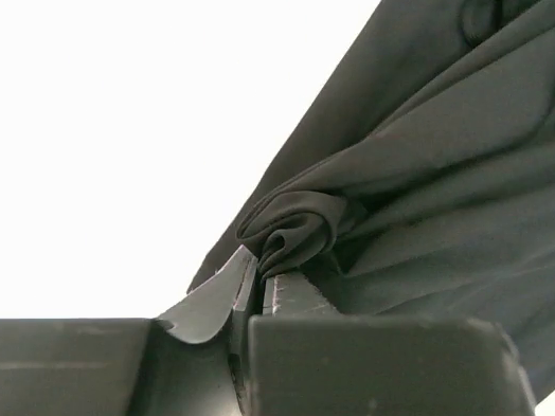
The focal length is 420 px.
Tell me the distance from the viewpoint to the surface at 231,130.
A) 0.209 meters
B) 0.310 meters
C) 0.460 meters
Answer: A) 0.209 meters
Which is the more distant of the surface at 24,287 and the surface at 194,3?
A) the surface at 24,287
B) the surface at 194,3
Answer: A) the surface at 24,287
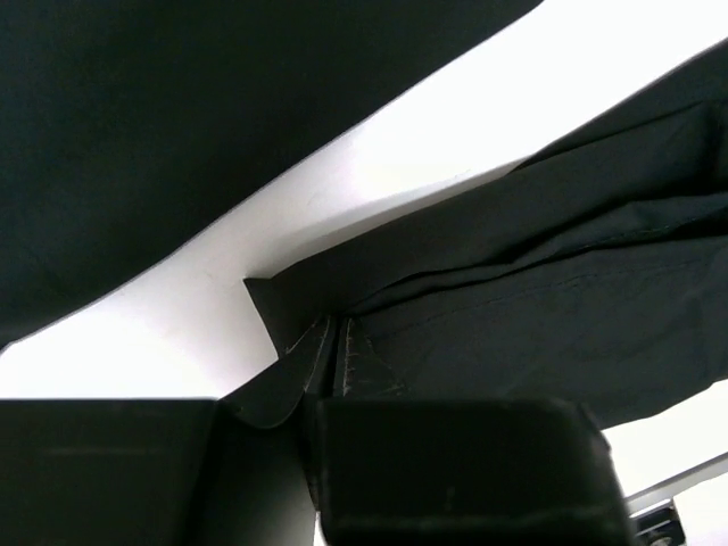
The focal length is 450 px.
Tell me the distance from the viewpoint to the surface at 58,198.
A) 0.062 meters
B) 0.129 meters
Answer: B) 0.129 meters
